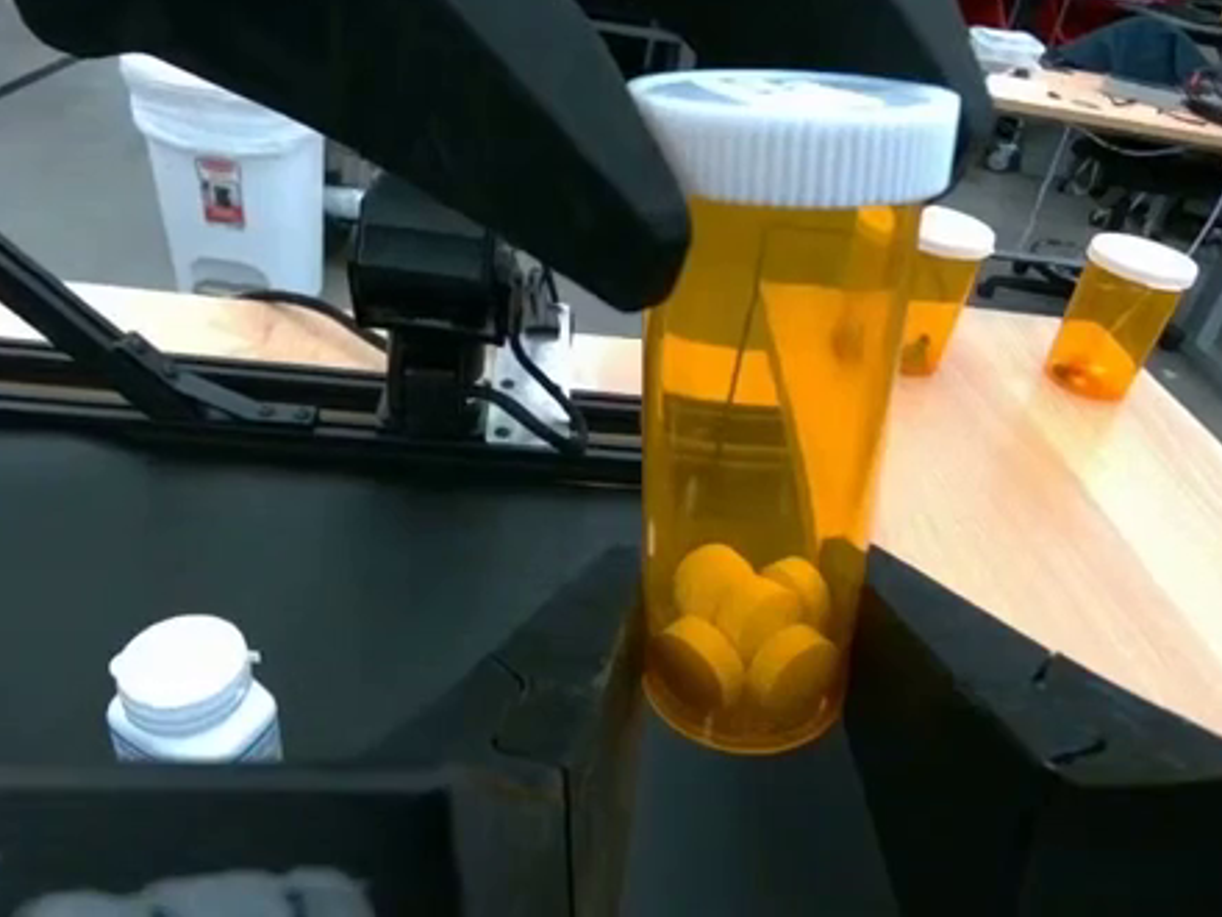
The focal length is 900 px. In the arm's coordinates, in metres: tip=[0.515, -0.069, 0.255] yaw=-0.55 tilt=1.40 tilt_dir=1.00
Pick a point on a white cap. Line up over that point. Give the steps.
White cap: pixel (798, 145)
Where the gripper would land: (732, 573)
Error right in the picture ≈ -0.008 m, ignoring height (the point only appears right of the landing spot because of the viewpoint)
Error up in the picture ≈ -0.020 m, ignoring height (the point only appears above the landing spot because of the viewpoint)
Picture right, in the arm's axes = (cos(yaw), sin(yaw)) = (cos(-0.55), sin(-0.55)) = (0.853, -0.523)
Picture up, in the arm's axes = (-sin(yaw), cos(yaw)) = (0.523, 0.853)
Move = error right × picture right + error up × picture up = -0.008 × (0.853, -0.523) + (-0.020) × (0.523, 0.853) = (-0.017, -0.013) m
Target = tip + move = (0.515, -0.069) + (-0.017, -0.013) = (0.498, -0.082) m
Length of the move = √((-0.017)² + (-0.013)²) = 0.021 m
Lined up to begin with (within 0.02 m)? 0.021 ≥ 0.02, so no
